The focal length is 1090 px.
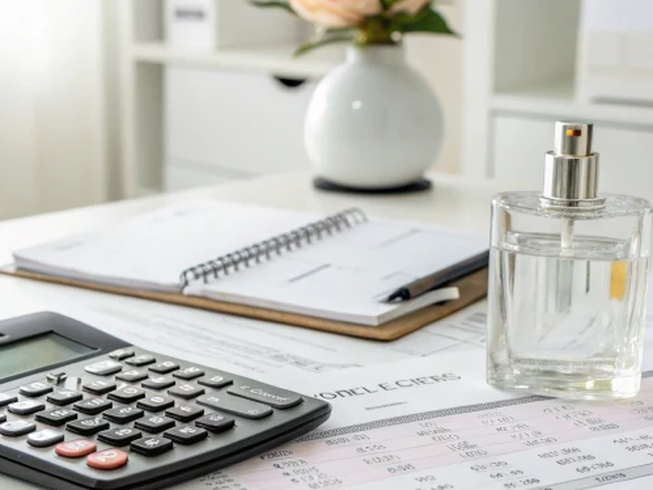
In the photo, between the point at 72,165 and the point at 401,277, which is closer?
the point at 401,277

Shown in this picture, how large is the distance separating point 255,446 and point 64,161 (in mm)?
1939

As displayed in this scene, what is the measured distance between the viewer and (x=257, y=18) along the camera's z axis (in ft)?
7.35

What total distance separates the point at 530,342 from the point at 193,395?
0.63 ft

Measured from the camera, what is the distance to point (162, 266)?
0.85 meters

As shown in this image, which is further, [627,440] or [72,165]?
[72,165]

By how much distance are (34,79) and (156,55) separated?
27 centimetres

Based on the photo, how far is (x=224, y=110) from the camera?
7.08ft

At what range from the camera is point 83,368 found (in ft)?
1.91

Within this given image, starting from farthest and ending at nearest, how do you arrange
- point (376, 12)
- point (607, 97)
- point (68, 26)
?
point (68, 26) → point (607, 97) → point (376, 12)

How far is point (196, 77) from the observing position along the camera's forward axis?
2188 millimetres

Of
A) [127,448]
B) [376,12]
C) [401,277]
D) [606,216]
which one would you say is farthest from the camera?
[376,12]

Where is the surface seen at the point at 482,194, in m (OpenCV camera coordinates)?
(0.17, -0.06, 1.21)

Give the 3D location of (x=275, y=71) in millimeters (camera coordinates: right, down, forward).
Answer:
(-94, -320, 2013)

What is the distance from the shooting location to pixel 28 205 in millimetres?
2288

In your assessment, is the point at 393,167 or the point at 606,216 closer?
the point at 606,216

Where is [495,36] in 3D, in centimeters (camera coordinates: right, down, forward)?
(26, -33, 170)

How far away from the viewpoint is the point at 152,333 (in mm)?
720

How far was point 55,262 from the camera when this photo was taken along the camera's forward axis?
2.79 ft

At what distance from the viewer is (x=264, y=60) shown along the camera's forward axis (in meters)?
2.02

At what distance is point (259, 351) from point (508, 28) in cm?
117

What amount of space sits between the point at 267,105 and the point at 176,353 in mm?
1440

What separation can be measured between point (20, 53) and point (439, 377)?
5.88ft
